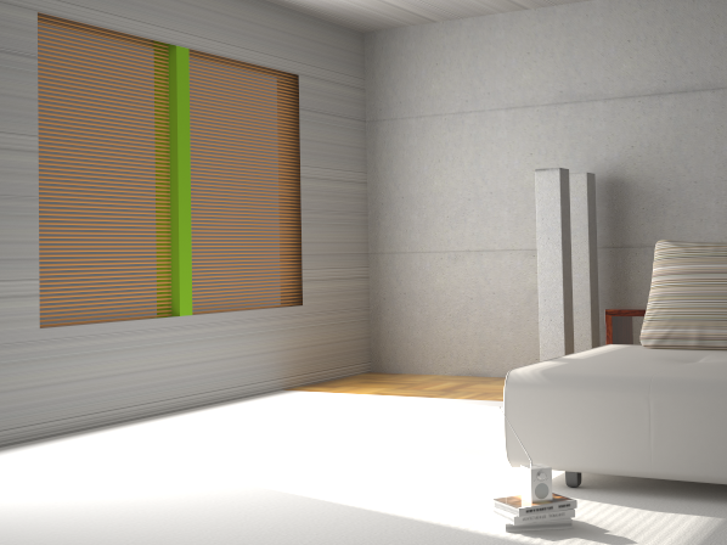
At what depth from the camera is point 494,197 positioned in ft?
30.4

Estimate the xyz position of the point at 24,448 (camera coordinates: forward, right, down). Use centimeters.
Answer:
(632, -194, 100)

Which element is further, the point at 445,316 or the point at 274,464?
the point at 445,316

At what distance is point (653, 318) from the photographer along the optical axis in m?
5.86

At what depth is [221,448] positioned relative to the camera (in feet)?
20.1

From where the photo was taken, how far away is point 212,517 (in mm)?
4494

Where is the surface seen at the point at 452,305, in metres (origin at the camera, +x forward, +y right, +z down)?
(9.49, 0.79, 0.29)

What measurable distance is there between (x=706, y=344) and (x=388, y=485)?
6.31 feet

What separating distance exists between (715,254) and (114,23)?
413 centimetres

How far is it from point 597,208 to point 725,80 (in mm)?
1428

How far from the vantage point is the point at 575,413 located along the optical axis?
186 inches

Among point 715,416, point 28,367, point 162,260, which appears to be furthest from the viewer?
point 162,260

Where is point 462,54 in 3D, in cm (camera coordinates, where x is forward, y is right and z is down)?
(937, 88, -193)

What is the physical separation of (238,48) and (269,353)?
7.89 feet

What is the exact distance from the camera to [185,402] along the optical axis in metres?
7.74

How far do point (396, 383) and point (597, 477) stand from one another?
13.2 ft

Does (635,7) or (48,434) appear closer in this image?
(48,434)

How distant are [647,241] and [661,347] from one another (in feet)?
9.56

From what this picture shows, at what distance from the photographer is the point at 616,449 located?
15.2 feet

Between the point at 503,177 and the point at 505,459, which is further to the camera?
the point at 503,177

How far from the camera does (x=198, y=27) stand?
788 centimetres

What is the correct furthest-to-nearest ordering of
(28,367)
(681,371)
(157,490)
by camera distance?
(28,367) → (157,490) → (681,371)

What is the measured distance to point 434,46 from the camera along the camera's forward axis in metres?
9.52
